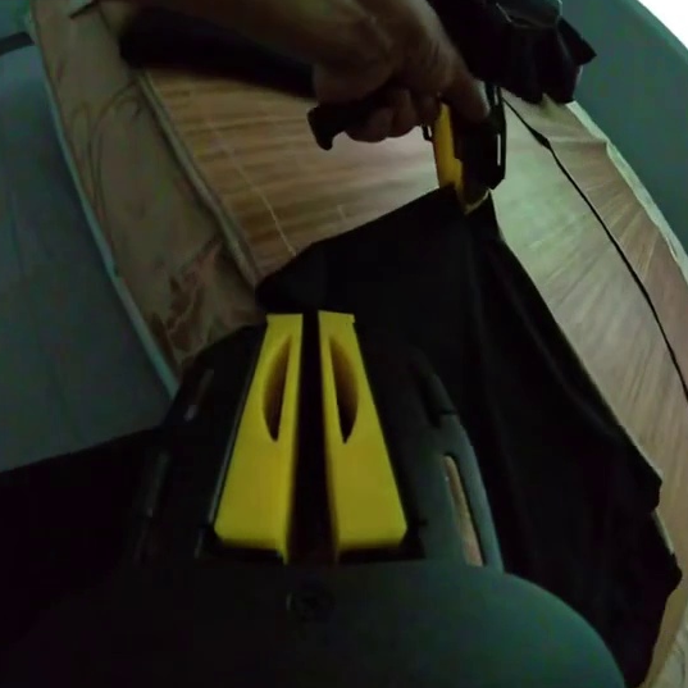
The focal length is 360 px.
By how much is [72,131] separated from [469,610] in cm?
56.1

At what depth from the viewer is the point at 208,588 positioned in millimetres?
45

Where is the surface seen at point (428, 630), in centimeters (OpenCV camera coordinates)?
(1.3, 4.2, 4.3)

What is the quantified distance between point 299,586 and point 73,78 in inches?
23.40

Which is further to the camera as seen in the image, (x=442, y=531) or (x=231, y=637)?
(x=442, y=531)

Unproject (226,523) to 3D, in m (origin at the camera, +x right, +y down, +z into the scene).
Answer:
(-0.021, 0.034, 0.060)

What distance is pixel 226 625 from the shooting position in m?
0.04

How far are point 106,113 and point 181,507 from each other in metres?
0.42

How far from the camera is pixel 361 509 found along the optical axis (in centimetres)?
6.4

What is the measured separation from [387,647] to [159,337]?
1.039 ft

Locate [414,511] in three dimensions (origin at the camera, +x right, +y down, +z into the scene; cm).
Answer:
(1.4, 3.2, 6.5)

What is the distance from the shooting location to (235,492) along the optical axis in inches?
2.54

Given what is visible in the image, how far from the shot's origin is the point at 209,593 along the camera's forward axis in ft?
0.15

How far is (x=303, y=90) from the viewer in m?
0.35

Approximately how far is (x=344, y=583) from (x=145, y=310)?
0.33 meters

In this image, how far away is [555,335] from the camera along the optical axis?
1.093 ft

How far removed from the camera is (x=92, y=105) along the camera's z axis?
29.5 centimetres

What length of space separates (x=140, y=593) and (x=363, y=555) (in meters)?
0.04

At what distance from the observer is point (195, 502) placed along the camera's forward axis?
0.06 meters
